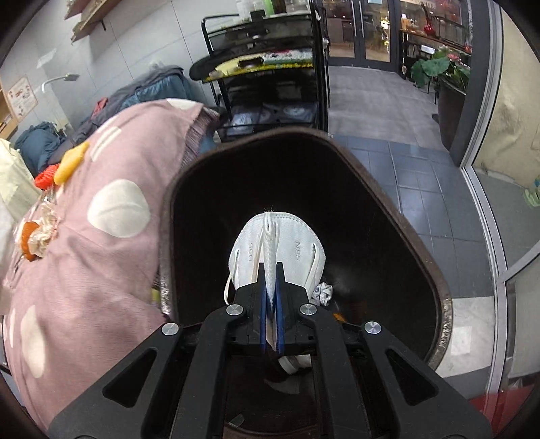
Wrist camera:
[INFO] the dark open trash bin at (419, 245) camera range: 13 cm.
